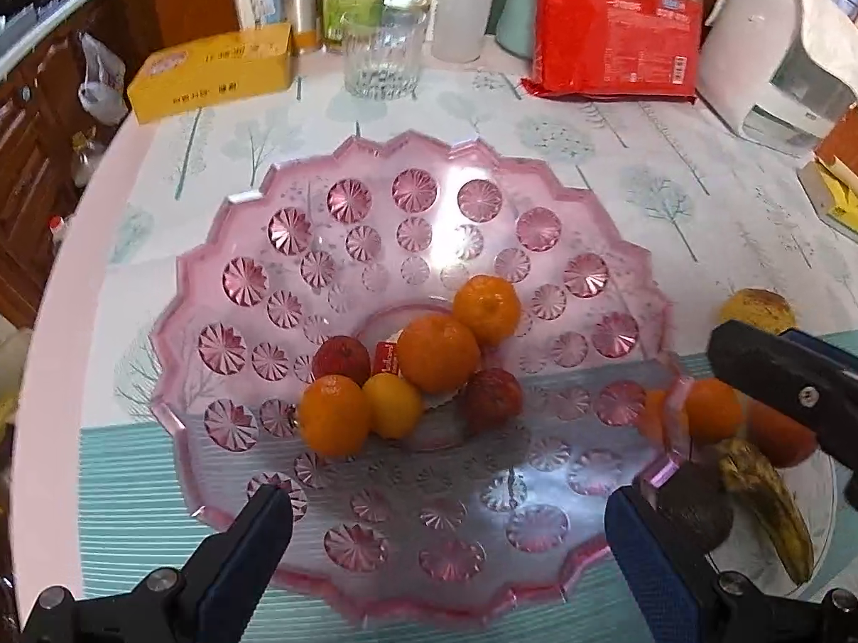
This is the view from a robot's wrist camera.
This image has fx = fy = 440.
Would a 0.75 inches slot accommodate the bigger orange at column 436, row 349 widthwise? (yes/no)
Answer: No
The small red fruit at column 341, row 355 — depth?
Answer: 9.1 inches from the camera.
Check which of the pink tray at column 365, row 237 and the bigger orange at column 436, row 349 is farther from the camera.
Answer: It would be the pink tray.
